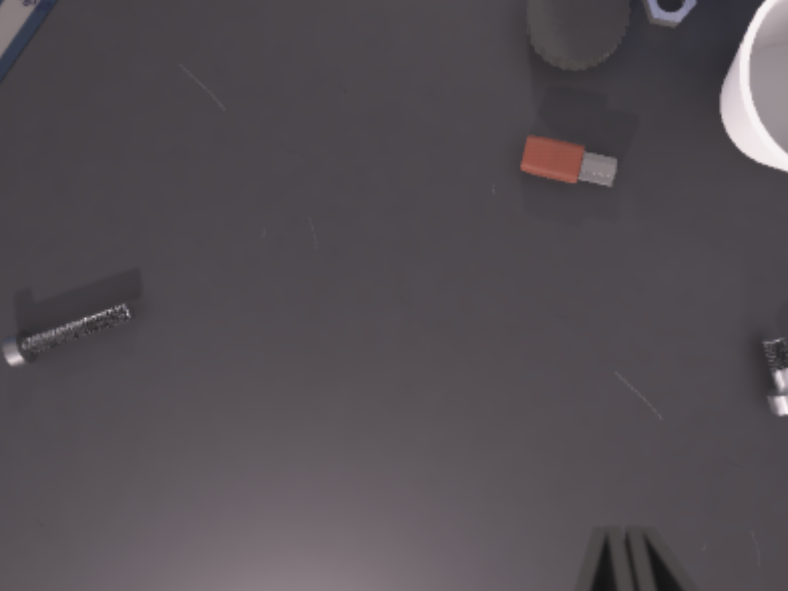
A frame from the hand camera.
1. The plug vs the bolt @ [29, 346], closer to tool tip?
The plug
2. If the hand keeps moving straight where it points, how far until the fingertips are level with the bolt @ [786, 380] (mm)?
About 199 mm
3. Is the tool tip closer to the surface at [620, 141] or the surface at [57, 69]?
The surface at [620, 141]
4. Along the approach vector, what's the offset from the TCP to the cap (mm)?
About 278 mm
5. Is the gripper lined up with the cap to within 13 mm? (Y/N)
N
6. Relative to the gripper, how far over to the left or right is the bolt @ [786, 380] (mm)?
110 mm to the right
